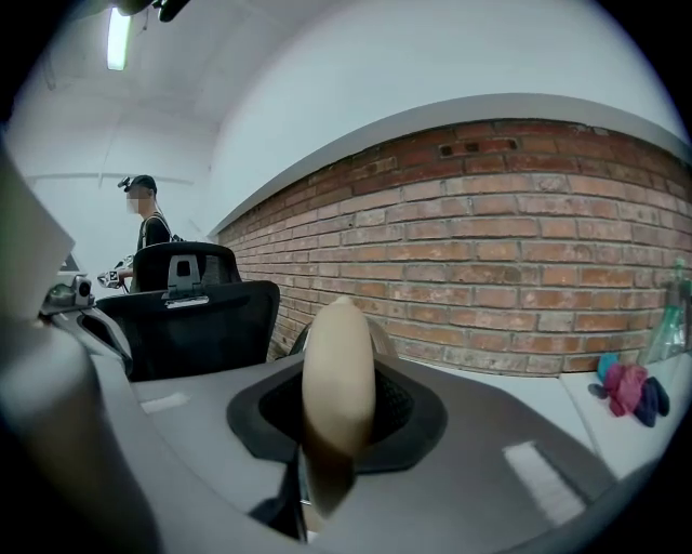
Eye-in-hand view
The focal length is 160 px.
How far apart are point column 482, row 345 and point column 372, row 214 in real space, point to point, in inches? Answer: It comes to 20.3 inches.
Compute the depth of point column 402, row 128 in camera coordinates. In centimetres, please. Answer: 36.4 centimetres from the camera.
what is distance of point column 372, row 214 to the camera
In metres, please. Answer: I'd say 0.531 metres.
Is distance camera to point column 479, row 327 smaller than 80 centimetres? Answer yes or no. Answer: yes
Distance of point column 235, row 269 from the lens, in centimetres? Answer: 45.9 centimetres, roughly.
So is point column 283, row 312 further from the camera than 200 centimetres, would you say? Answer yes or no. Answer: no
